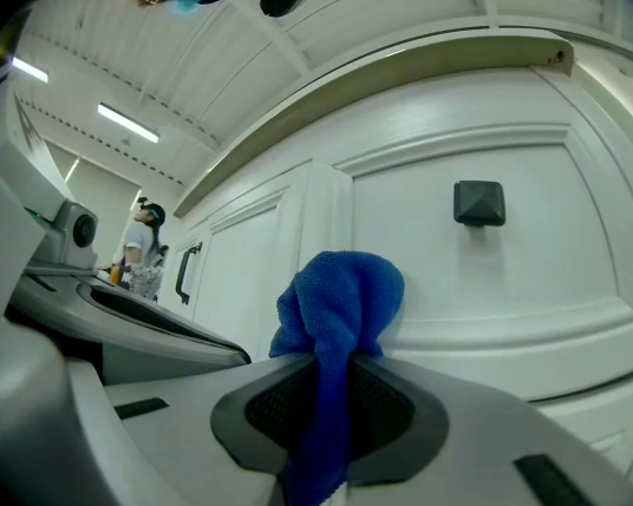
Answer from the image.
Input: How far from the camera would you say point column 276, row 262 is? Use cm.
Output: 17.7
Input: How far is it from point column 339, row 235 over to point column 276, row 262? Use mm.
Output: 72
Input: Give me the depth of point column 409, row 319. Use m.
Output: 0.097
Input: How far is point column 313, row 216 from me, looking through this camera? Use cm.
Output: 16.5
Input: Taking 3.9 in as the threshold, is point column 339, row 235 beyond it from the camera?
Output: yep
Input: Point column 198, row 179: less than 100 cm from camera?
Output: yep
